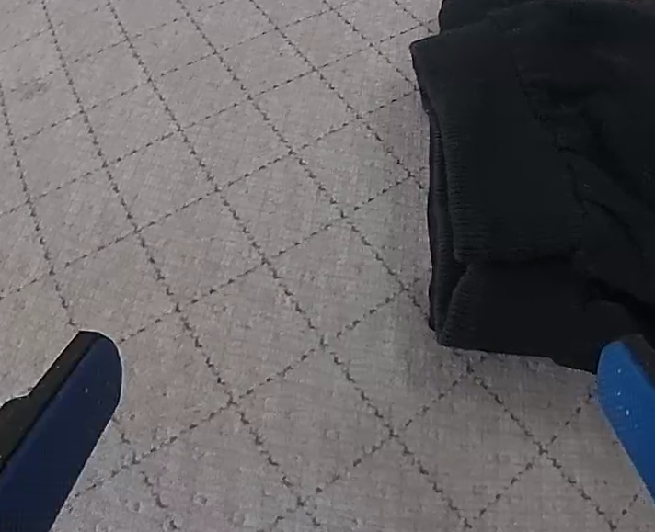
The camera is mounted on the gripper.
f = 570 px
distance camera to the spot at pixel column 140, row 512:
5.8 inches
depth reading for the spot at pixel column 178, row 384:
6.7 inches
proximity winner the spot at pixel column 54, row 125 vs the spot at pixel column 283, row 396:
the spot at pixel column 283, row 396
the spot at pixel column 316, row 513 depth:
6.0 inches
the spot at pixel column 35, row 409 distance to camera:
3.3 inches
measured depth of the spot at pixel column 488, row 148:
6.7 inches
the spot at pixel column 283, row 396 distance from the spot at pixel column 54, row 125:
6.0 inches
